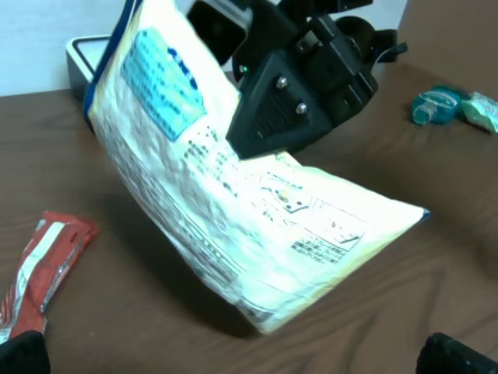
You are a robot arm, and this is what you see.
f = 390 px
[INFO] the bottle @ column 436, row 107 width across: 0.083 m
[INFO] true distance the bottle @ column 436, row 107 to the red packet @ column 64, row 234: 0.655 m
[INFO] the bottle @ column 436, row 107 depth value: 0.691 m
